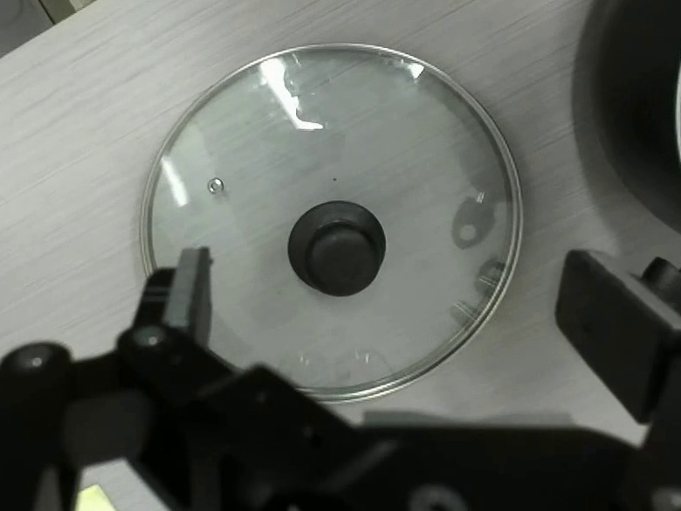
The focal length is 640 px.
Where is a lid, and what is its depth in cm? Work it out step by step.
Pixel: (336, 173)
Edge pixels: (227, 78), (447, 355)
Span in pixels = sqrt((447 - 227)^2 + (355 - 78)^2) = 354 px
Actual span ≈ 24.6 cm
Distance = focal length * actual span / span in pixels = 640 * 24.6 / 354 = 44.5 cm
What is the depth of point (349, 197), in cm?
42.3
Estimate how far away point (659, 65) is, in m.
0.311
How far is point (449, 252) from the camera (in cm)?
43.4
